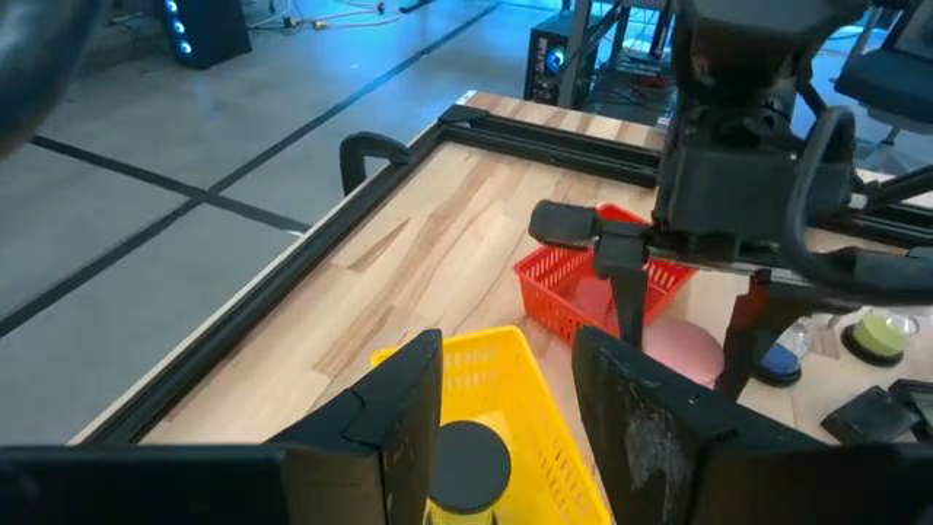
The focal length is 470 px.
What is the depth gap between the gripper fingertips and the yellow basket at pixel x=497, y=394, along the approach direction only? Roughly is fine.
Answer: About 22 centimetres, forward only.
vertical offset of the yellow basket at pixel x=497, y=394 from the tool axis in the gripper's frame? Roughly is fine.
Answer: Go 17 centimetres down.
